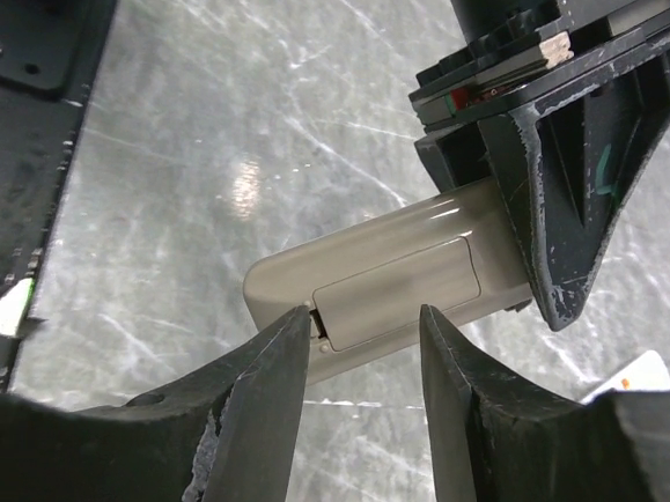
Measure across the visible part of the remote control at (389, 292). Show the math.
True size ≈ 4.5 cm
Opposite edges: (363, 223), (410, 345)
Size in pixels = √((410 − 363)² + (345 − 223)²) = 131 px
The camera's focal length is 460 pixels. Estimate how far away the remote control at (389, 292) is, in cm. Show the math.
Distance from the camera = focal length × true size ÷ size in pixels = 460 × 4.5 ÷ 131 = 15.8 cm
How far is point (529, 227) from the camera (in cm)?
14.4
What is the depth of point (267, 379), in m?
0.096
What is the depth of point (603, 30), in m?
0.130
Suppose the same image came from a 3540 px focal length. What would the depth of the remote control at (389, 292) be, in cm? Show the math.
Distance from the camera = focal length × true size ÷ size in pixels = 3540 × 4.5 ÷ 131 = 121.6 cm
